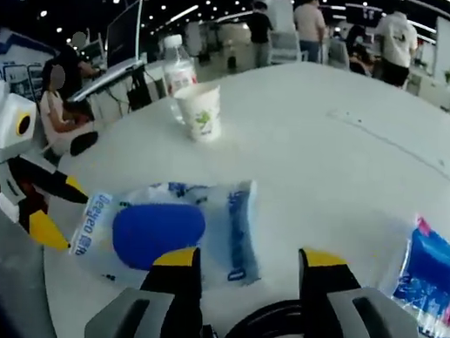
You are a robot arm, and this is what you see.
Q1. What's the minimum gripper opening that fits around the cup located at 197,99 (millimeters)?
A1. 57 millimeters.

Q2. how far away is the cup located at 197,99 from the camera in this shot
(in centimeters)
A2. 23.1 centimeters.

